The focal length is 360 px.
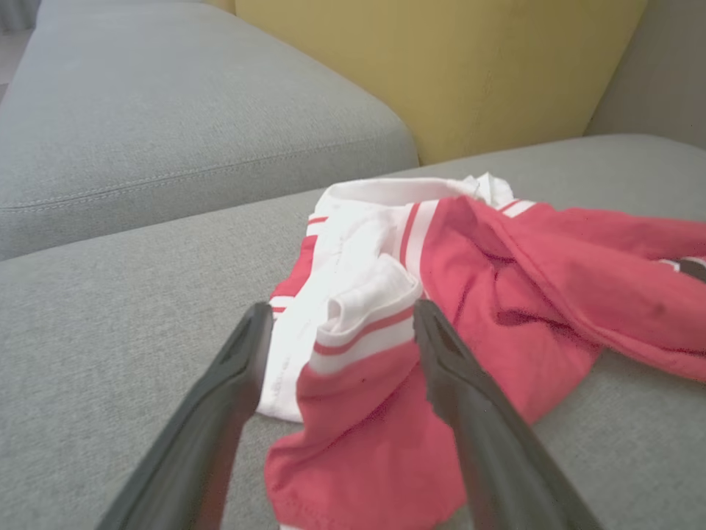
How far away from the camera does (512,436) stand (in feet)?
0.206

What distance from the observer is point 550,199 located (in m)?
0.299

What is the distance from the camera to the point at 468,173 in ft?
1.123

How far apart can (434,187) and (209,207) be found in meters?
0.281

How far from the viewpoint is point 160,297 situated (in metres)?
0.195

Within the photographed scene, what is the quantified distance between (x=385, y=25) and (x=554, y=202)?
0.455m

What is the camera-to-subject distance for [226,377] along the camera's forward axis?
7.5cm

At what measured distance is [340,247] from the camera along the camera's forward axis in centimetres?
19.3

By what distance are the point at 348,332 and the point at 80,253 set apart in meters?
0.220

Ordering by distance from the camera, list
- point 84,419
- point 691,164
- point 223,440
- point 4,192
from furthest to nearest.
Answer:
point 691,164 > point 4,192 > point 84,419 > point 223,440

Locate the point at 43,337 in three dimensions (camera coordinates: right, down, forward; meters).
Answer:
(-0.157, 0.037, 0.171)

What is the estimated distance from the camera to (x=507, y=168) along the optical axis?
355 millimetres

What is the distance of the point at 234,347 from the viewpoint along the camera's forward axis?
0.086 meters

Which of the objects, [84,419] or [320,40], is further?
[320,40]

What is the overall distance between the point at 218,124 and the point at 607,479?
18.32 inches

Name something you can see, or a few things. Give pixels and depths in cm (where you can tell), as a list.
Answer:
- yellow backrest (495, 73): 47.7 cm
- striped band (370, 332)

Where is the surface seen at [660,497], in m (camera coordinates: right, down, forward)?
(0.119, 0.090, 0.132)

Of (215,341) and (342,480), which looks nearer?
(342,480)
